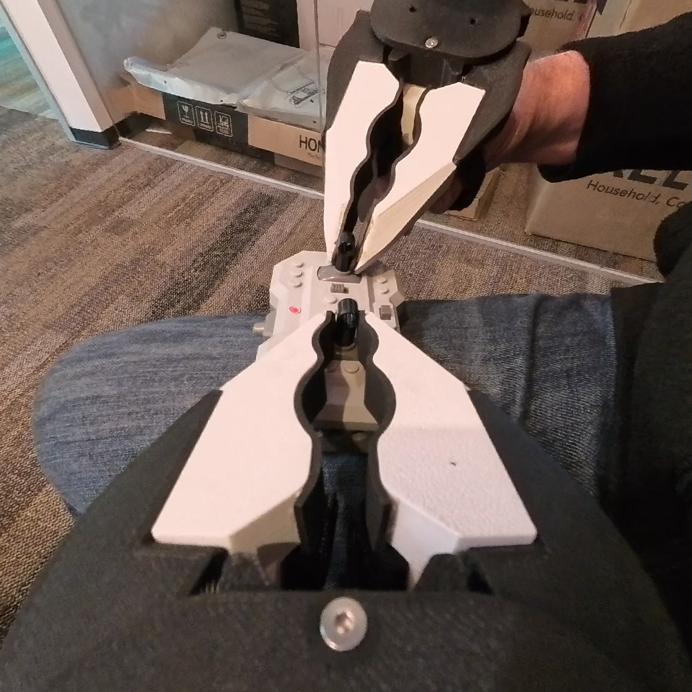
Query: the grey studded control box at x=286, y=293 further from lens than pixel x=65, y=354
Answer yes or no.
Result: No
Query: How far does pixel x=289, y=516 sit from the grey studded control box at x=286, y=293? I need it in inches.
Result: Straight line: 4.5 inches.
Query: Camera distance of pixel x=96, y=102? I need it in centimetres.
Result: About 148.5 centimetres from the camera.
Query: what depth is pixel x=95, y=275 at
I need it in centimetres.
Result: 117.9 centimetres, roughly.
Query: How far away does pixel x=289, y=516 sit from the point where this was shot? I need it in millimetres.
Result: Its depth is about 67 millimetres.
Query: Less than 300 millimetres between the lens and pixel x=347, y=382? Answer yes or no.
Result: Yes
